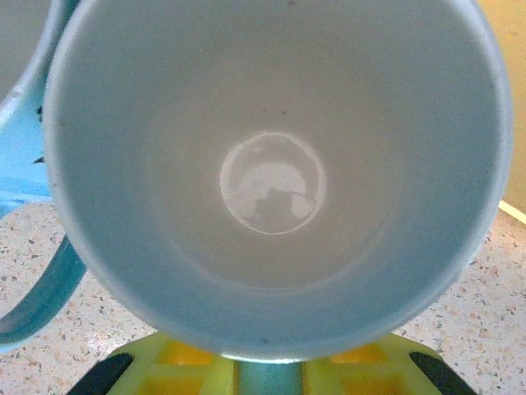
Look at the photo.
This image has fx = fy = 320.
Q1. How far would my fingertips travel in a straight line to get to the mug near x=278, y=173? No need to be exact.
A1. 7 cm.

